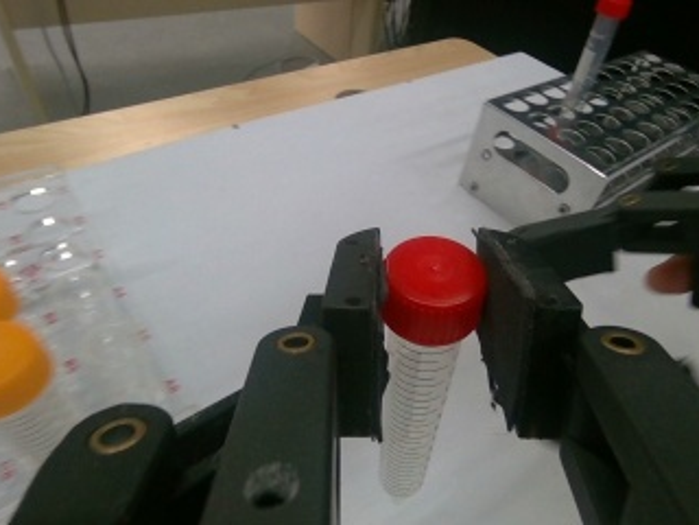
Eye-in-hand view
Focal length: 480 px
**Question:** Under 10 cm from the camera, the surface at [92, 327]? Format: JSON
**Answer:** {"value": false}

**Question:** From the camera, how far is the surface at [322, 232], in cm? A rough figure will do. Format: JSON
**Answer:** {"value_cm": 32}

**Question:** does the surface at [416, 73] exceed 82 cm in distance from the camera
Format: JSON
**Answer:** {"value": false}

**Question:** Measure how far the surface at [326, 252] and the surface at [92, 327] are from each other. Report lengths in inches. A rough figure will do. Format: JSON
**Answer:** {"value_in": 6}

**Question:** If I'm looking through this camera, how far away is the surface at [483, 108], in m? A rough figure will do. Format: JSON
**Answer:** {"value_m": 0.33}

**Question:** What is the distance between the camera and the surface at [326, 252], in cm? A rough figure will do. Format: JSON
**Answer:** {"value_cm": 31}

